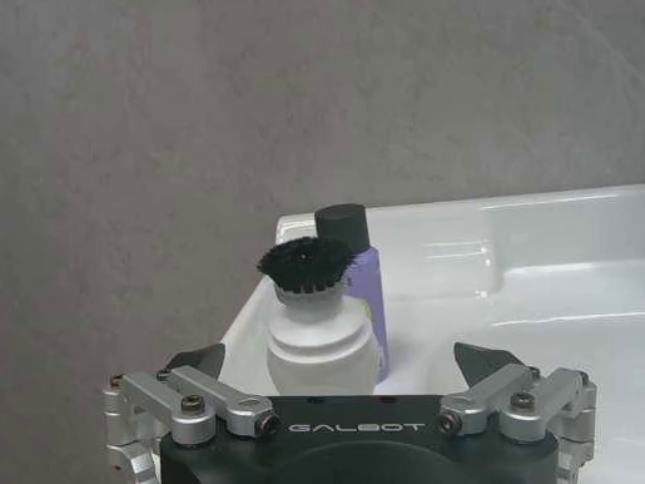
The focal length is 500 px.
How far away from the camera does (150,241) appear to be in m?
0.558

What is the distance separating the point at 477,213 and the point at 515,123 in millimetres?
89

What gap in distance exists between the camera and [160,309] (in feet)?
1.935

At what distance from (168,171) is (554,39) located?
0.391 meters

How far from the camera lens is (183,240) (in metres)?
0.551

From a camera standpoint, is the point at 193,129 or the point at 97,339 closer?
the point at 193,129

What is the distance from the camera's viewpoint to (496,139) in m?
0.462

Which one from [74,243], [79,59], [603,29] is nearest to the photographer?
[603,29]

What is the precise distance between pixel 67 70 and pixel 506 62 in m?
0.431

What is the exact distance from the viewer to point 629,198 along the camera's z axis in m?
0.449

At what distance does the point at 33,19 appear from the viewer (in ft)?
1.582

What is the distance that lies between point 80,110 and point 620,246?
1.817 feet

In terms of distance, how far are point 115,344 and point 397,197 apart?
1.310 ft

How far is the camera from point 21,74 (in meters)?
0.506

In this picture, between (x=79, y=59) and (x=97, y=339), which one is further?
(x=97, y=339)

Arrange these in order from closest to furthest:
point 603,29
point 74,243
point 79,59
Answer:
1. point 603,29
2. point 79,59
3. point 74,243

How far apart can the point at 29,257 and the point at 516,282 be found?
0.553 meters

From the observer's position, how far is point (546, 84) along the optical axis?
43.9 cm

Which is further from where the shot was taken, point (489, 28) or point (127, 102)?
point (127, 102)

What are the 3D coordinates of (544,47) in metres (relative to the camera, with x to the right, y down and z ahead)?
(0.194, -0.170, 0.429)

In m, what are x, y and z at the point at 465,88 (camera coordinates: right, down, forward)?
(0.130, -0.140, 0.449)

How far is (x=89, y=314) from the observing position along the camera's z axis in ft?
1.995

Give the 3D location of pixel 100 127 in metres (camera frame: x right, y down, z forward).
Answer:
(-0.235, -0.122, 0.516)
